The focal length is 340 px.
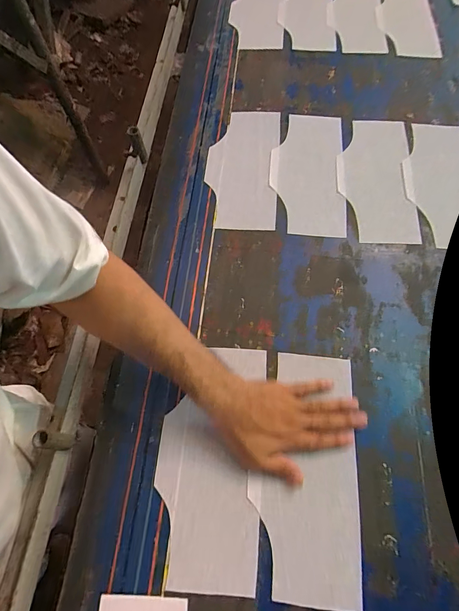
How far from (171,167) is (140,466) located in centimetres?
52.8

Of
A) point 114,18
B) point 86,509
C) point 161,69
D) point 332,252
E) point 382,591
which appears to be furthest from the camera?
point 114,18

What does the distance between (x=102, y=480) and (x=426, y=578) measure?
40.4 cm

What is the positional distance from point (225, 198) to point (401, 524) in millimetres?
542

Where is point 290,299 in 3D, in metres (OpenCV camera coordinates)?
(0.095, -0.010, 0.527)

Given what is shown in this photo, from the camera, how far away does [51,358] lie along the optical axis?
54.89 inches

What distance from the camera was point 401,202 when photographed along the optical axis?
58.3cm

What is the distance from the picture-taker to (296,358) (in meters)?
0.49

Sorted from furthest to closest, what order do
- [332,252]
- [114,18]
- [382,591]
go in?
[114,18] > [332,252] > [382,591]

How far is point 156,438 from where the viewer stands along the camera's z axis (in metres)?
0.46

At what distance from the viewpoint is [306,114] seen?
684mm

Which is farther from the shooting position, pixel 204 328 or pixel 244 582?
pixel 204 328

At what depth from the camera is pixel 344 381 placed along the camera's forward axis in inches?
18.39

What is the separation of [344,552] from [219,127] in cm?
72.5

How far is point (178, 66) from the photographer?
0.78m

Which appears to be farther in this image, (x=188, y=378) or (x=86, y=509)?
(x=86, y=509)

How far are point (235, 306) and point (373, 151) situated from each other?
39.9 cm

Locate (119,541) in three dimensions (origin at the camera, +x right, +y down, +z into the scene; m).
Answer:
(-0.134, 0.290, 0.419)

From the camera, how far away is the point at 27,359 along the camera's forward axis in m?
1.38

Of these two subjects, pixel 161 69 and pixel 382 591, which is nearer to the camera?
pixel 382 591

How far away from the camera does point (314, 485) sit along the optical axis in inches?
16.37

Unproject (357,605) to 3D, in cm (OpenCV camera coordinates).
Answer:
(14.1, 32.9, 37.2)

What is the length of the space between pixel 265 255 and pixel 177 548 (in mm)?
423
